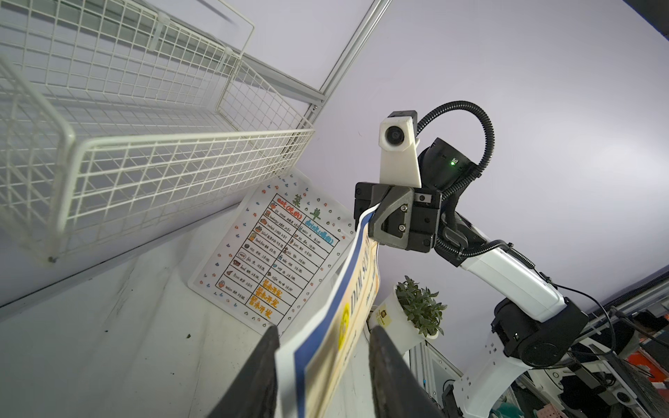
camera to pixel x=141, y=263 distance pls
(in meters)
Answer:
~0.448 meters.
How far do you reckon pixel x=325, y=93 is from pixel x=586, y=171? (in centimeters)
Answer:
~73.9 centimeters.
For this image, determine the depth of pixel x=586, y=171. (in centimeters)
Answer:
~61.4 centimeters.
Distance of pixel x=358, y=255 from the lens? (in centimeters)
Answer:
~17.4 centimeters.
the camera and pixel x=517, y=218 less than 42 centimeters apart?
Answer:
Nope.
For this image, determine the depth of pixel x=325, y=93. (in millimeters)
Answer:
~729 millimeters.
